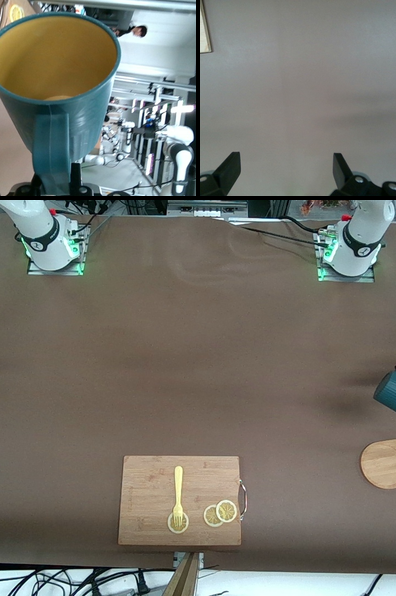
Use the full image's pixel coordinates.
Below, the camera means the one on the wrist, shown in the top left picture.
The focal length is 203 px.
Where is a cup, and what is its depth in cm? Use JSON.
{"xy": [55, 90], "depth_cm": 19.8}
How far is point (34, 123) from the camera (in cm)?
10.2
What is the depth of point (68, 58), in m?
0.174
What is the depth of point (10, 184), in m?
0.803
